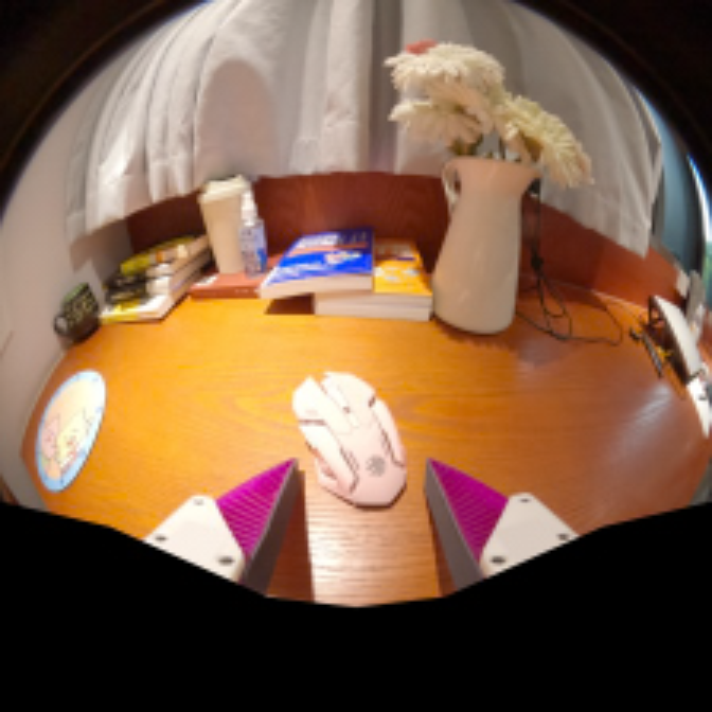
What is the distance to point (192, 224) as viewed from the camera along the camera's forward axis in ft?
1.539

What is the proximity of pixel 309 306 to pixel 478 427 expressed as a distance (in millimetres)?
267

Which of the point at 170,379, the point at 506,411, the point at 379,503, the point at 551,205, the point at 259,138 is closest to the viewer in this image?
the point at 379,503

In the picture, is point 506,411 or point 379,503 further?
point 506,411

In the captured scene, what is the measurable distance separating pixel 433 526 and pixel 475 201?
31.7cm

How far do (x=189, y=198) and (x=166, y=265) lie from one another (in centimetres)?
19.7

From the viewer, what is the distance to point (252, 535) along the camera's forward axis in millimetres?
81

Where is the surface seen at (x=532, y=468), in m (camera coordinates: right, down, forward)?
(0.152, 0.098, 0.189)

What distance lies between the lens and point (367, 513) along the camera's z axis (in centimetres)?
17.4

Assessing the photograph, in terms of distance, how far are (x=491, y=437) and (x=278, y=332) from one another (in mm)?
266

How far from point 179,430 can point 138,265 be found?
0.373 meters

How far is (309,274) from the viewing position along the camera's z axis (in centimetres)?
33.6

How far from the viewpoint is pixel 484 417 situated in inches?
9.25

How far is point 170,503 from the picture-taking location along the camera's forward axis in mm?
162

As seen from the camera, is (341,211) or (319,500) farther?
(341,211)

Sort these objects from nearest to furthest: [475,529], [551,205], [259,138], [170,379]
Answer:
1. [475,529]
2. [170,379]
3. [259,138]
4. [551,205]

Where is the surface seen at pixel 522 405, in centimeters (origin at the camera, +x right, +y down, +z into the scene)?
(16.9, 5.1, 24.3)

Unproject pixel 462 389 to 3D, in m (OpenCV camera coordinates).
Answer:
(0.106, 0.034, 0.263)

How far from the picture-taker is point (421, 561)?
0.470ft

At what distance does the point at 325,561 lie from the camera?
0.145 m

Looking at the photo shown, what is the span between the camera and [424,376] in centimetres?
27.7

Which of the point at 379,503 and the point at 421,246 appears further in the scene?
the point at 421,246

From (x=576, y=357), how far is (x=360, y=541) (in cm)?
35.9
